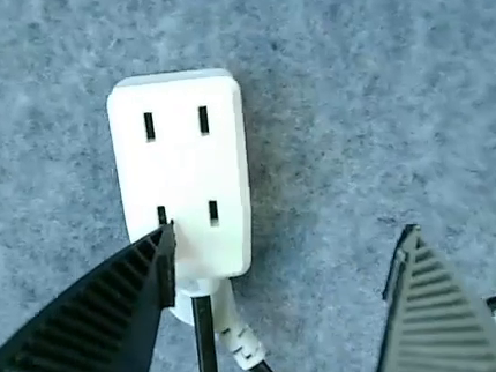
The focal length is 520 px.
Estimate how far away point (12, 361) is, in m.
0.085
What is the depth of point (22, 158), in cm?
13.7
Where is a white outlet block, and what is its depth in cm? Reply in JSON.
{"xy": [175, 121], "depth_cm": 12.3}
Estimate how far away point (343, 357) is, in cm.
17.7
